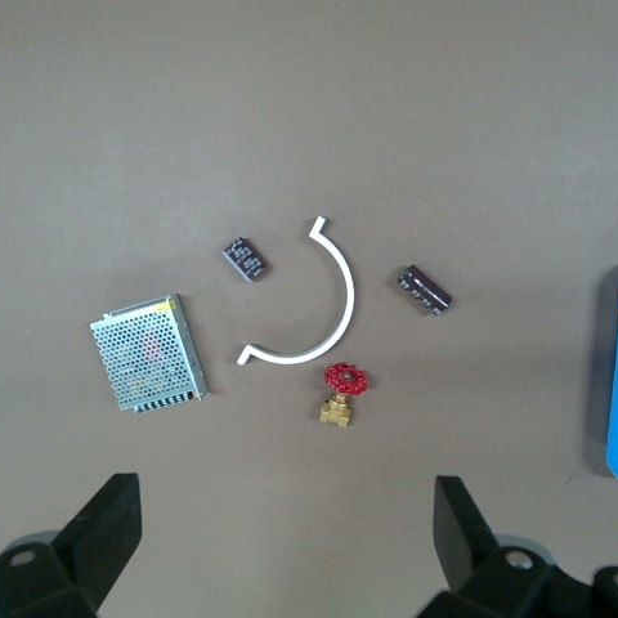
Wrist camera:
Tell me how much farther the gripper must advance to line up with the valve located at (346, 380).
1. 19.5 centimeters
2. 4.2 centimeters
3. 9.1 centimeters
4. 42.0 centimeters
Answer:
4
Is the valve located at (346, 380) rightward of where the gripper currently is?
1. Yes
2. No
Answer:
1
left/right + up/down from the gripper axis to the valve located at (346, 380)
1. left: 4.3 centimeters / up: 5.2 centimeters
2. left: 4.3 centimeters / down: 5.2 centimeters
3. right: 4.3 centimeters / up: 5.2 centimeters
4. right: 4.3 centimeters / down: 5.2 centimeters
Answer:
4
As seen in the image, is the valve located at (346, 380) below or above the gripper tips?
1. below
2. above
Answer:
2
